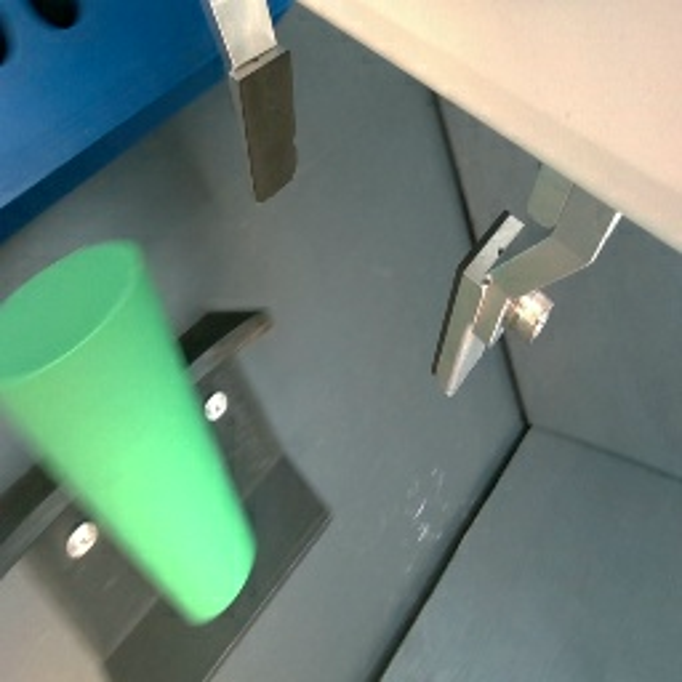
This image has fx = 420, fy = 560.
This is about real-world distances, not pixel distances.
d(the spot at pixel x=579, y=400, the spot at pixel x=376, y=483) = 0.204 meters
range to the spot at pixel x=390, y=358 = 0.302 meters
Euclidean the spot at pixel x=305, y=249–the spot at pixel x=246, y=67 = 0.150 meters
distance from camera to the spot at pixel x=566, y=488 = 0.362 meters
straight-line distance the spot at pixel x=566, y=488 to the spot at pixel x=315, y=584 = 0.235 meters
distance camera to the spot at pixel x=579, y=400 = 0.368 meters
lens-to-spot at pixel x=246, y=67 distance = 0.113 meters
the spot at pixel x=376, y=483 distance from lens = 0.299 meters
